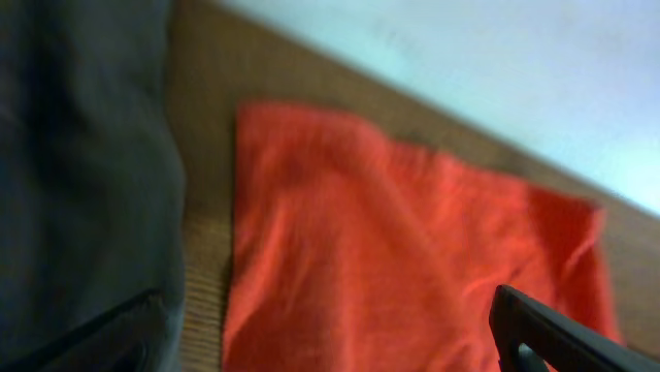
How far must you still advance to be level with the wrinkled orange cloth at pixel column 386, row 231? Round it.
6 cm.
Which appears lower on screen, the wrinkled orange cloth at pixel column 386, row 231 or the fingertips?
The fingertips.
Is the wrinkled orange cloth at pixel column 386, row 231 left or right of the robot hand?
Right.
